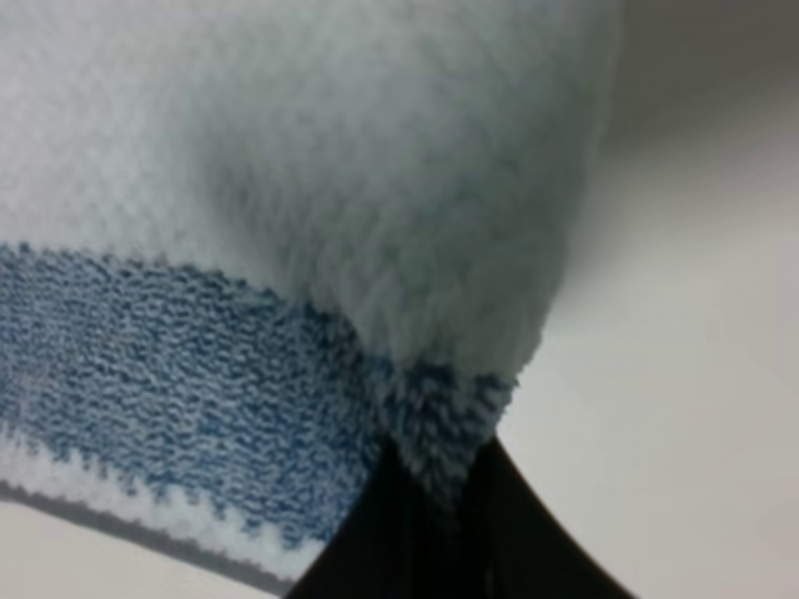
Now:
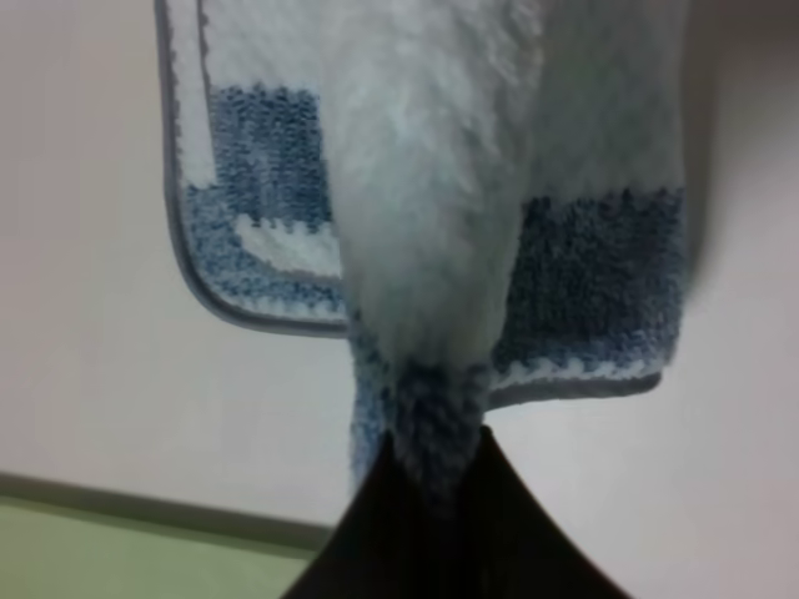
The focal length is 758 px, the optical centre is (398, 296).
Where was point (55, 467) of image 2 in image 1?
out of view
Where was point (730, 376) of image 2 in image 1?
[568, 505]
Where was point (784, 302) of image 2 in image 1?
[606, 418]
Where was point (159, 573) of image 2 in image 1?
out of view
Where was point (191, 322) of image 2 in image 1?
out of view
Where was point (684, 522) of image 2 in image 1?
out of view
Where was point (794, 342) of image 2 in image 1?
[625, 459]
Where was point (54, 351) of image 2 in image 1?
out of view
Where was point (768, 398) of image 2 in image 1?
[611, 522]
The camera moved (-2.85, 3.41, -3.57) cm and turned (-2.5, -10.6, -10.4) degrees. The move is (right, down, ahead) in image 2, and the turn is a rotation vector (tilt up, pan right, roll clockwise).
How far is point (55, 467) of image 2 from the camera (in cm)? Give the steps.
Match in image 1: out of view, so can't triangulate
Depth ≈ 34.2 cm
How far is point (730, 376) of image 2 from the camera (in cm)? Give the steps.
Match in image 1: (568, 505)
Lens distortion: small
With the camera's turn undone = (568, 505) rotated by (2.5, 10.6, 10.4) degrees = (679, 522)
Shift in y = 522 − 376 = 146 px
Pixels from centre = 522 − 296 = 226 px
Depth = (focal length × move down − pixels from centre × move ahead) ÷ shift = (758 × 3.41 − 226 × (-3.57)) ÷ 146 = (2584.78 − (-806.82)) ÷ 146 = 3391.6 ÷ 146 = 23.2 cm
